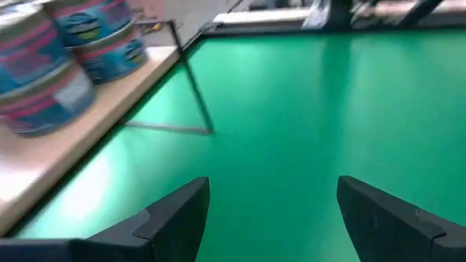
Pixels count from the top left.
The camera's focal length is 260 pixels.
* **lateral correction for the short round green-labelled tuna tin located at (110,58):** left
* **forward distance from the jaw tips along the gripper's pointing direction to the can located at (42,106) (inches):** 4.5
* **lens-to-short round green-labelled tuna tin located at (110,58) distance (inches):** 10.3
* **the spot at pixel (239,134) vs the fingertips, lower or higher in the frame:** higher
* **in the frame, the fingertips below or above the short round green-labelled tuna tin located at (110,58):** below
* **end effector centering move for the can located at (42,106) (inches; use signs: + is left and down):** (+7.4, -0.5)
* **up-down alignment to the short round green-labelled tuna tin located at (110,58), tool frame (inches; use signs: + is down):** -2.0
